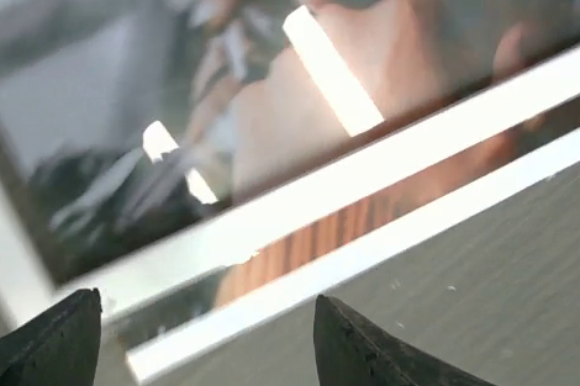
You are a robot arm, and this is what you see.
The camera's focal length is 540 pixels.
Q: Left/right offset of the white bar at (169, 352) with respect to the end effector? I need it in m.
A: left: 0.019 m
Q: what depth is the white bar at (169, 352) at
Options: 0.262 m | 0.553 m
A: 0.262 m
